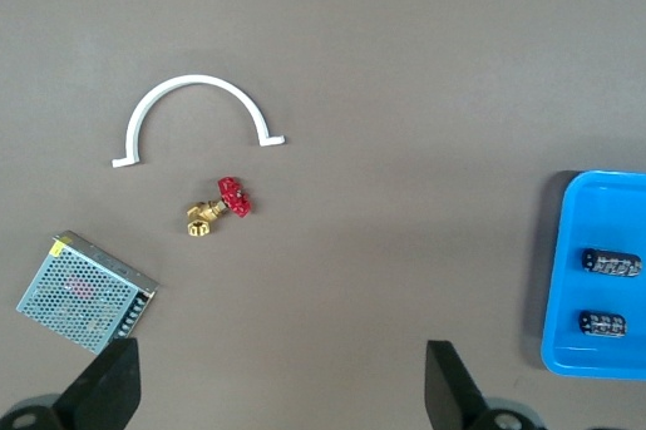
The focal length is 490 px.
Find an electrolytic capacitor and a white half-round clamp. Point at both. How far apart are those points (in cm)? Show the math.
Electrolytic capacitor: at (605, 262), depth ≈ 58.9 cm
White half-round clamp: at (134, 127), depth ≈ 56.4 cm
Gap in the image plane ≈ 58.7 cm
Depth gap = 58.9 - 56.4 = 2.5 cm
Distance = √(gap in the image plane² + depth gap²) = √(58.7² + 2.5²) = 58.8 cm
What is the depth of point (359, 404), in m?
0.636
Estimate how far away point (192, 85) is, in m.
0.575
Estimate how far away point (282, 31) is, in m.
0.572
